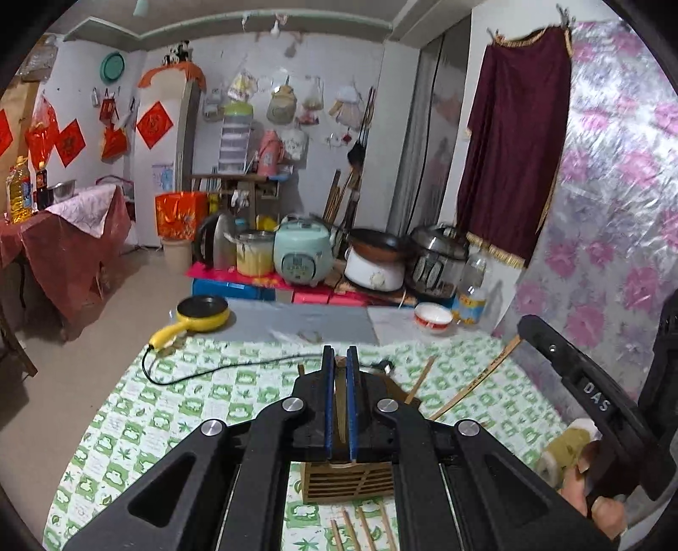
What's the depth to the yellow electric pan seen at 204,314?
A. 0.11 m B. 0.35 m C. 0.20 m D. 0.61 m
D
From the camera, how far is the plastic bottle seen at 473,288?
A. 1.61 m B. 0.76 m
B
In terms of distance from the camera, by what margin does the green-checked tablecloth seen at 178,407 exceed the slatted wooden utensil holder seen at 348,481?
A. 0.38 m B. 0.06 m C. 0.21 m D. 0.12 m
D
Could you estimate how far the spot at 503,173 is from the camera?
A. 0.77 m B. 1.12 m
A
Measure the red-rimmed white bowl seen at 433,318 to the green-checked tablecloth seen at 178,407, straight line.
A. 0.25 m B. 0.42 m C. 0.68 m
C
